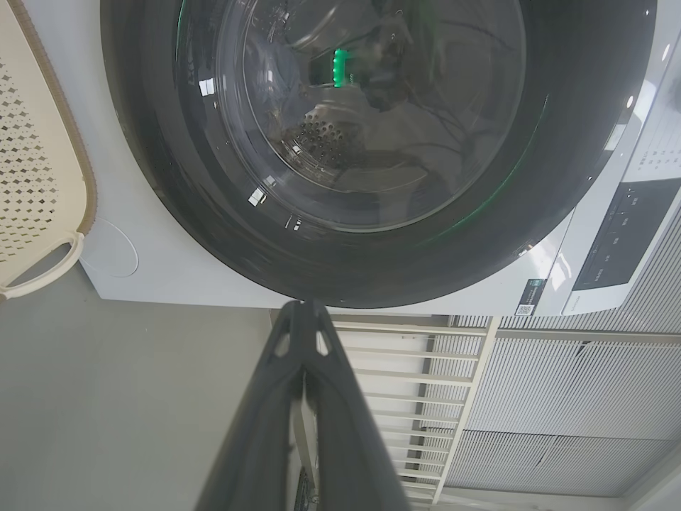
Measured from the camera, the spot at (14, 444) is 15.5 inches away.
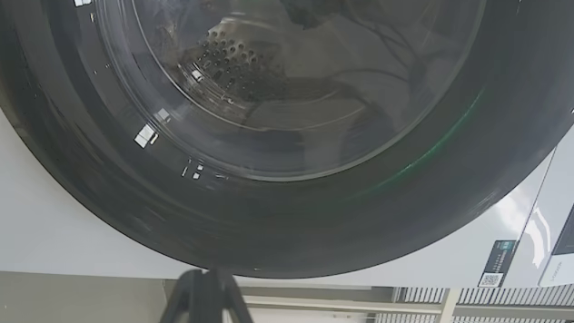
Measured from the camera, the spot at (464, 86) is 13.9 inches away.
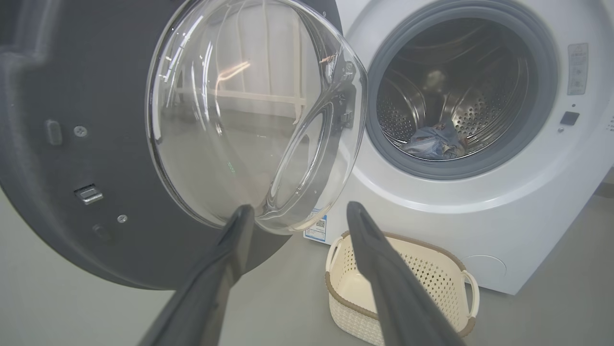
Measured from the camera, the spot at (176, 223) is 9.3 inches away.
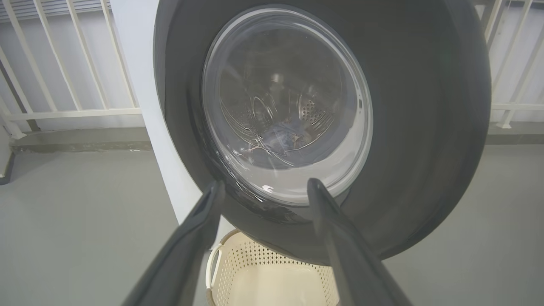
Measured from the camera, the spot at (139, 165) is 41.0 inches away.
